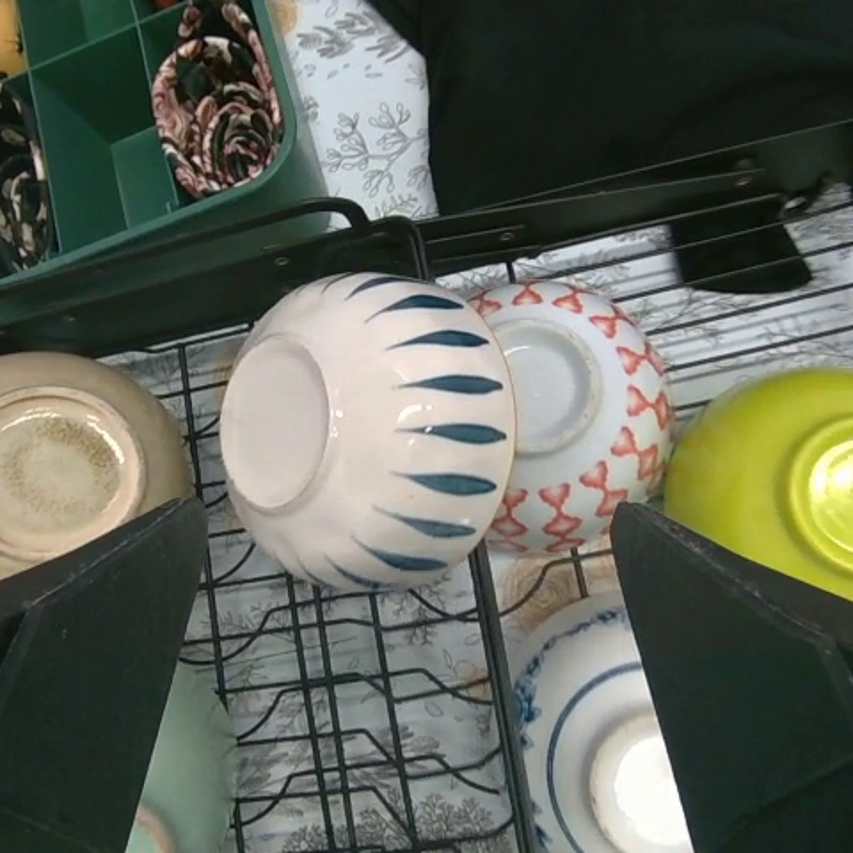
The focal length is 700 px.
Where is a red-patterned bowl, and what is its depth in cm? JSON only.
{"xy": [571, 411], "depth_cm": 24.6}
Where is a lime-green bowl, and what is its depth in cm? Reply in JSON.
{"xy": [837, 489], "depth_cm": 22.2}
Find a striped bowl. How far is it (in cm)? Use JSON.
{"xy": [366, 438], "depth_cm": 19.7}
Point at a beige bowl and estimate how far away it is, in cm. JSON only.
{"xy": [29, 471], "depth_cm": 22.7}
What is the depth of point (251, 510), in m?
0.22
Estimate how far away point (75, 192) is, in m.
0.34
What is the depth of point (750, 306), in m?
0.32
